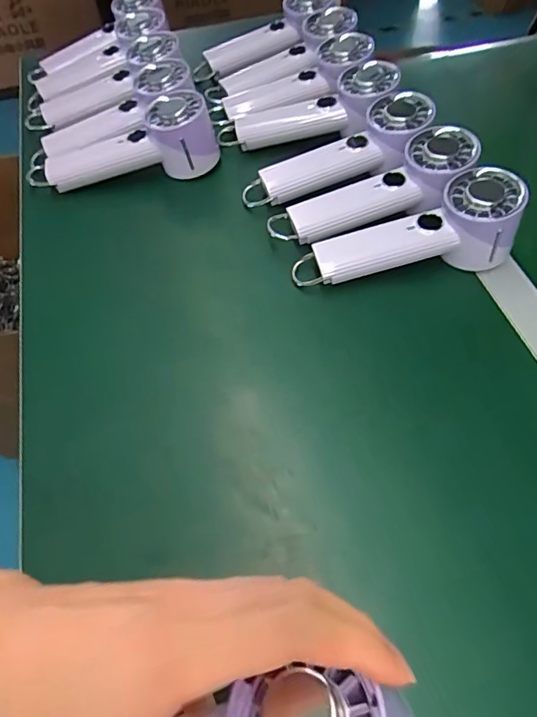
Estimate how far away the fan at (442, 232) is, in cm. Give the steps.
Edges: (298, 287), (522, 179)
Actual span ≈ 21.4 cm
Span in the image = √((522 − 298)² + (287 − 179)²) = 249 px
Focal length ≈ 490 px
Distance = focal length × actual span / span in the image = 490 × 21.4 / 249 = 42.1 cm
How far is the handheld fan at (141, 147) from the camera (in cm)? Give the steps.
Edges: (32, 186), (212, 125)
Actual span ≈ 19.0 cm
Span in the image = √((212 − 32)² + (186 − 125)²) = 190 px
Distance = focal length × actual span / span in the image = 490 × 19.0 / 190 = 49.0 cm
